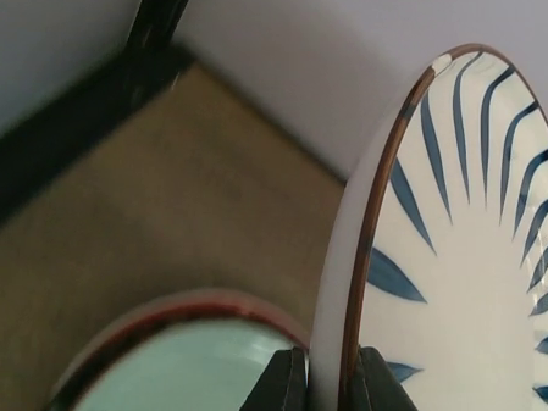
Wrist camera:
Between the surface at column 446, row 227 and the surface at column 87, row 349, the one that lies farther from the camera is the surface at column 87, row 349.
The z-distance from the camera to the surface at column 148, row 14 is 0.439 metres.
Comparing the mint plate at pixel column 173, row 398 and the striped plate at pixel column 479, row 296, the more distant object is the mint plate.
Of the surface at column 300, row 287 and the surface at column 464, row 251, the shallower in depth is the surface at column 464, row 251.
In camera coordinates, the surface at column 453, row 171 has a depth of 0.143 metres.
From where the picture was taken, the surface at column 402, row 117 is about 0.098 metres away.
